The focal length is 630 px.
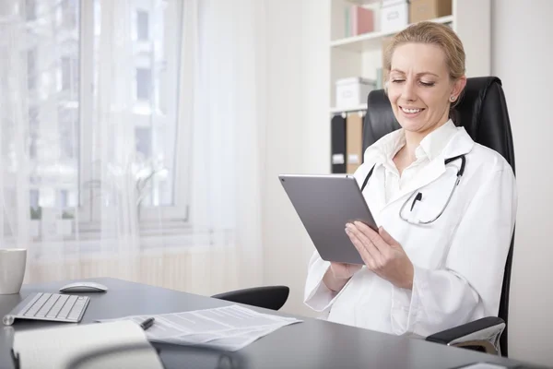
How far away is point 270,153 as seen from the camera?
359 centimetres

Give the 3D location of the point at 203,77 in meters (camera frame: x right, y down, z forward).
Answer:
(-0.37, -0.54, 3.17)

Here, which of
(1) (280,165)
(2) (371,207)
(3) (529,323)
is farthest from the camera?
(1) (280,165)

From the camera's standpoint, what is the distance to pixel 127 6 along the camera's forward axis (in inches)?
111

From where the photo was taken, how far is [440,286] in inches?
55.4

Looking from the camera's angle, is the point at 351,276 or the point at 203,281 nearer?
the point at 351,276

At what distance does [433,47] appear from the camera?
5.44 feet

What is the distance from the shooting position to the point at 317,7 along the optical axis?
3693 millimetres

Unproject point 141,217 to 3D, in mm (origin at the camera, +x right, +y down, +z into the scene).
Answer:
(-632, 153, 2930)

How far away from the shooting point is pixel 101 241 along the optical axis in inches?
107

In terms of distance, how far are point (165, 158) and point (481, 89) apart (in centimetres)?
176

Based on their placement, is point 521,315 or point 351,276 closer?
point 351,276

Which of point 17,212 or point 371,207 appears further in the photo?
point 17,212

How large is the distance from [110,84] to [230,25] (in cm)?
83

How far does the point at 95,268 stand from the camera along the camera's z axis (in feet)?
8.86

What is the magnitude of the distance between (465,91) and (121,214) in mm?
1687

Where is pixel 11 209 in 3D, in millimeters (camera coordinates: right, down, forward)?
(-1035, 99, 2445)

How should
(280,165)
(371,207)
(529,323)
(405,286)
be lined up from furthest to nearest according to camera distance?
(280,165) → (529,323) → (371,207) → (405,286)

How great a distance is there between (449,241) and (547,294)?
161cm

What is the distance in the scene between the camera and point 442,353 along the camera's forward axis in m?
0.85

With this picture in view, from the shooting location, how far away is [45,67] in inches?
102

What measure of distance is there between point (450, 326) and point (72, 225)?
5.78 ft

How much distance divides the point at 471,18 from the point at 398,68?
4.65 feet
